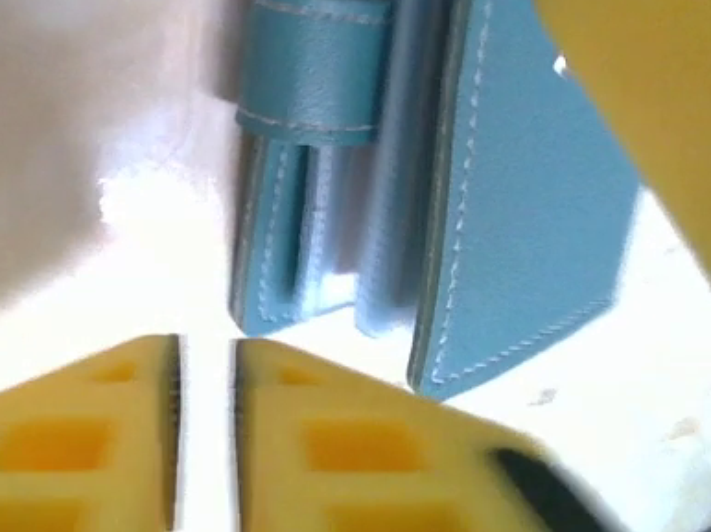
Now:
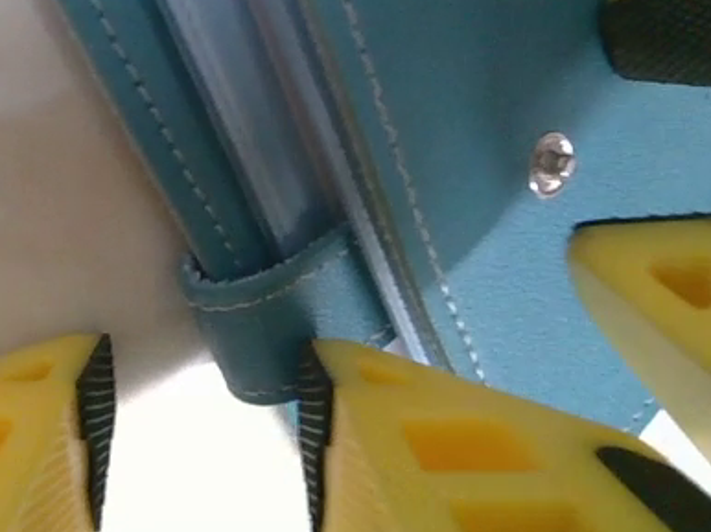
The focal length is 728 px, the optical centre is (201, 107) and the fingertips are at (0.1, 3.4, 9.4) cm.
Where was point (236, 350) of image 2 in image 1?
[263, 60]
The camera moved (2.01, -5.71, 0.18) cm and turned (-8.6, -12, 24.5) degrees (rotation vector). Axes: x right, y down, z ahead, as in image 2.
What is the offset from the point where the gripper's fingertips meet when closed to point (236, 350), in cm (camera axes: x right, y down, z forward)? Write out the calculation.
Same point in image 1: (263, 60)
Lens distortion: small
Corrected for the turn = (263, 60) rotated by (8.6, 12, -24.5) degrees = (369, -109)
Parallax in y = -109 - 350 = -459 px
Pixels from centre = -109 - 107 = -216 px
Depth = (focal length × move down - pixels from centre × move ahead) / parallax = (728 × (-5.71) - (-216) × 0.18) / (-459) = (-4156.88 - (-38.88)) / (-459) = -4118 / (-459) = 9.0 cm
Right of the camera = (x - centre x) × depth / focal length = (236 - 201) × 9.0 / 728 = 0.4 cm
Down from the camera = (y - centre y) × depth / focal length = (350 - 107) × 9.0 / 728 = 3.0 cm
Offset = (right, down, depth) - fingertips = (0.4, 3.0, 9.0) - (0.1, 3.4, 9.4) = (0.3, -0.4, -0.4) cm
Is that point where the fingertips would close? yes
